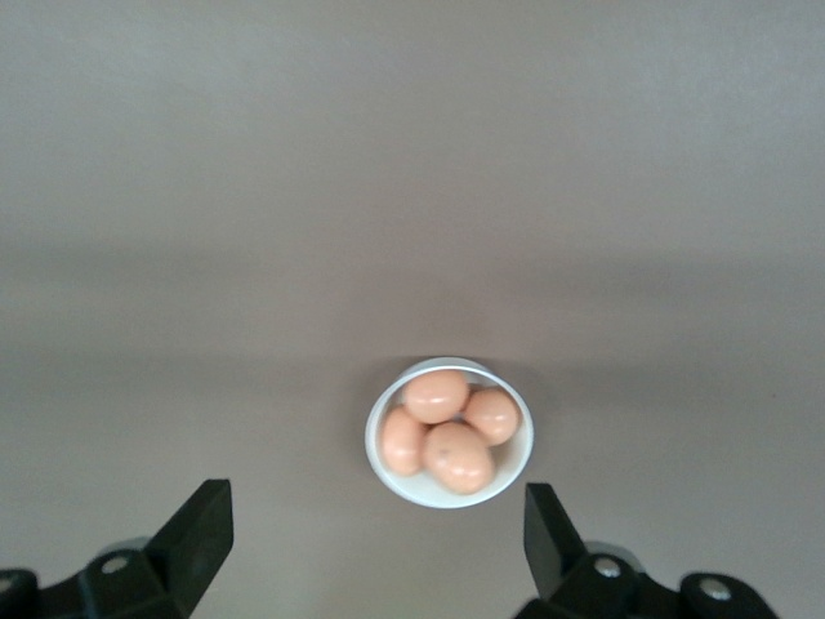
Distance from the end of the fingers to the orange-brown egg at [491, 412], please.
20.2 centimeters.
What forward distance along the approach axis separates the fingertips from the bowl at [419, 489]?
20.0 centimeters.
Compute the lateral displacement of the bowl from the center of the fingertips.
Right: 1.6 centimeters.
